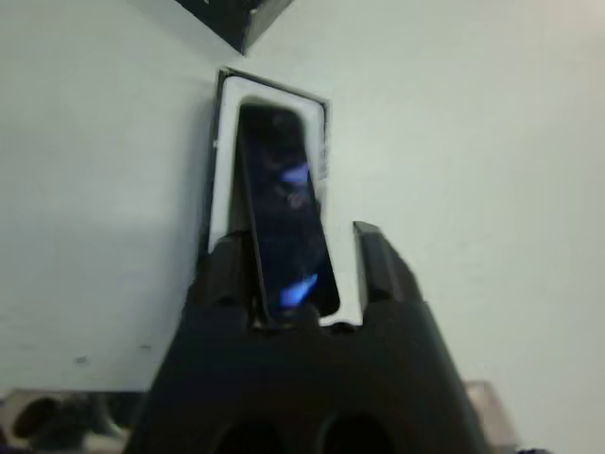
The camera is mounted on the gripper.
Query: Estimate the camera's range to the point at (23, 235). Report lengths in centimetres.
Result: The camera is 10.1 cm from the point at (23, 235).
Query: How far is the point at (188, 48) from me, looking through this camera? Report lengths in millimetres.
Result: 131 mm, roughly.
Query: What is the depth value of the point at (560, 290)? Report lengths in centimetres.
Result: It's 25.4 cm away.
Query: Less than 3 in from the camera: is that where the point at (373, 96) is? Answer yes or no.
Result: no
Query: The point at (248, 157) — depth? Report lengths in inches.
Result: It's roughly 4.5 in from the lens.
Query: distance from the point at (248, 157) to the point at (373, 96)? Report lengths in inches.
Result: 4.0 in or so.
